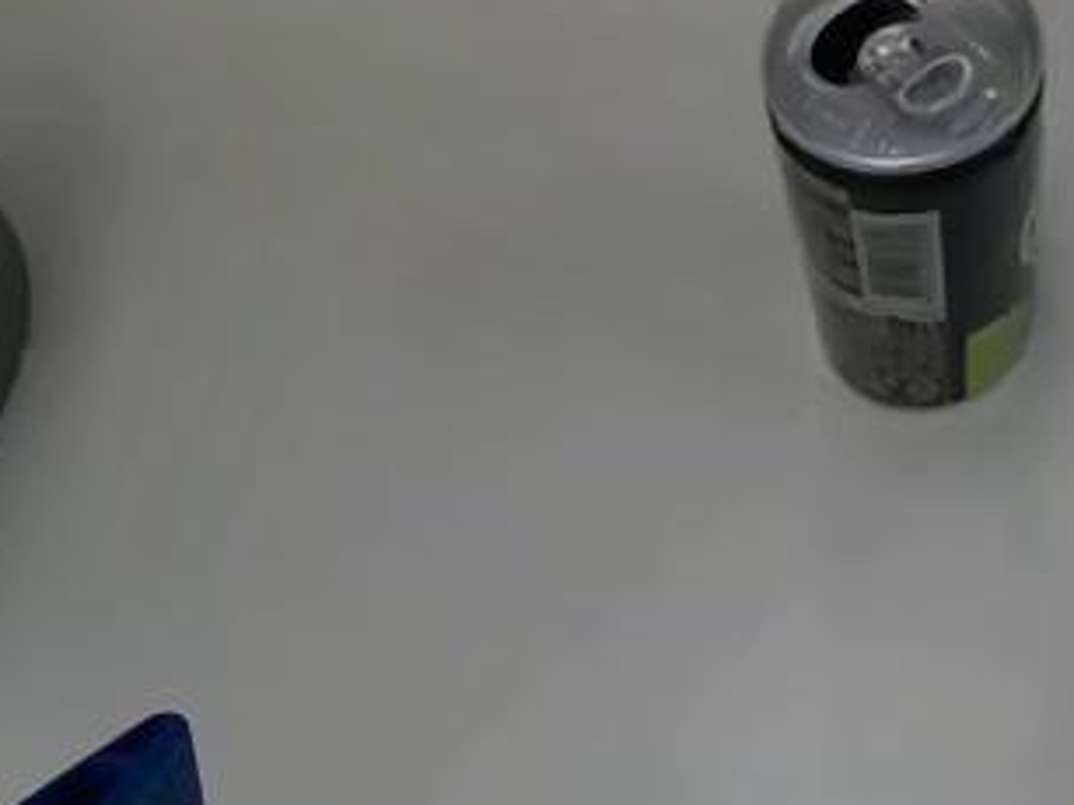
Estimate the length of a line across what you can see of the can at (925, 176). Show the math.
True span ≈ 4.8 cm
Endpoints: (781, 176), (1037, 176)
Apparent span = 1037 - 781 = 256 px
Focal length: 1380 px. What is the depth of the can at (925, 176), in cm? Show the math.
Distance = focal length * true span / apparent span = 1380 * 4.8 / 256 = 25.9 cm
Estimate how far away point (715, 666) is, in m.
0.31
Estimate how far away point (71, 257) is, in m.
0.40
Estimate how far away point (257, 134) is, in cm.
40.3
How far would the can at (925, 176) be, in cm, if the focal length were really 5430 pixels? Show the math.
Distance = focal length * true span / apparent span = 5430 * 4.8 / 256 = 101.8 cm
